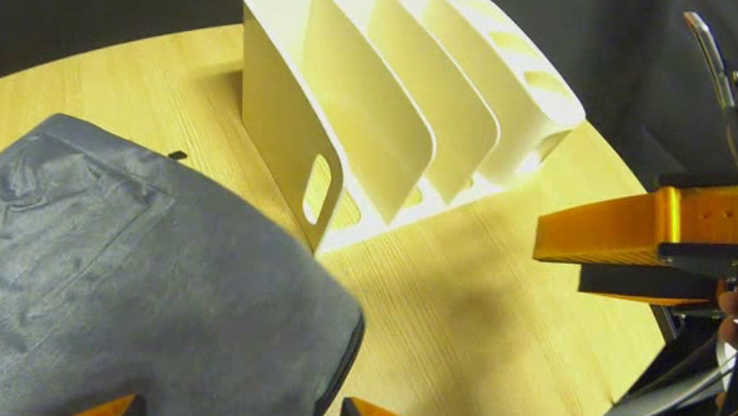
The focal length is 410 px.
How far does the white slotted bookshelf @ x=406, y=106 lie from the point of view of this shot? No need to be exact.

The depth is 32 cm.

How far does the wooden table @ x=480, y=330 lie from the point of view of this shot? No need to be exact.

The depth is 37 cm.

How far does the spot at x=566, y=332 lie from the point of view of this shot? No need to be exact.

The depth is 41 cm.

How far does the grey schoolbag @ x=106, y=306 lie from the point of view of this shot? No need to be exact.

The depth is 24 cm.

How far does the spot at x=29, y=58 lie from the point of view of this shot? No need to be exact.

The depth is 40 cm.

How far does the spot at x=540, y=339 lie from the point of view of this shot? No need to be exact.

The depth is 39 cm.

